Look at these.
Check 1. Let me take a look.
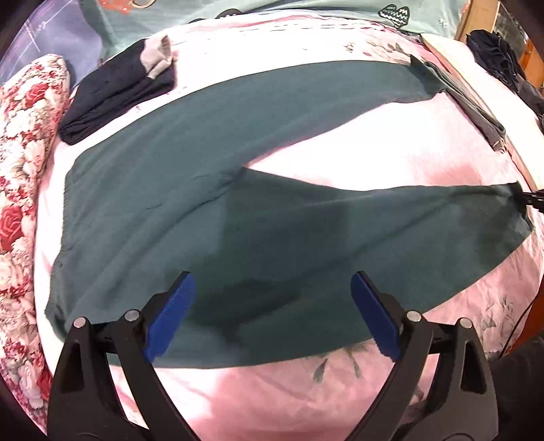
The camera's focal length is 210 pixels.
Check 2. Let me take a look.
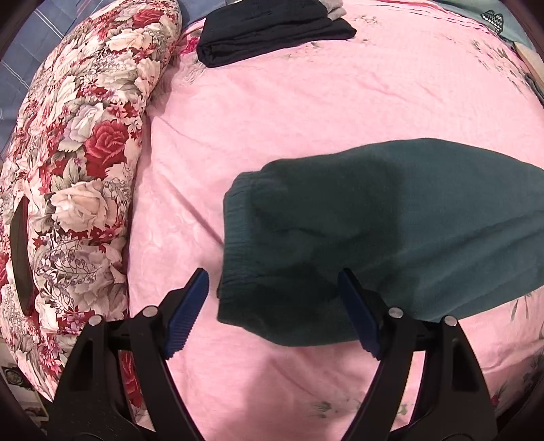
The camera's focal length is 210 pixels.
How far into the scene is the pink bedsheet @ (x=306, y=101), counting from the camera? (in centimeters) About 18.7 cm
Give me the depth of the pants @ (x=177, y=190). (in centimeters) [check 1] About 18.1 cm
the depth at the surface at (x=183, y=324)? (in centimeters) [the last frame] About 8.0 cm
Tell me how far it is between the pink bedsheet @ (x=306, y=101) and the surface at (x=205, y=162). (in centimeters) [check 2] About 11.8 cm
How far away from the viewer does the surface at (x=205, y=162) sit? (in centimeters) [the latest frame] About 19.2 cm
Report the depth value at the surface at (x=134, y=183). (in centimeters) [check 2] About 22.6 cm
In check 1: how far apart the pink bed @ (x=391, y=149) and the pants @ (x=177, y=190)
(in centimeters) About 23.6 cm
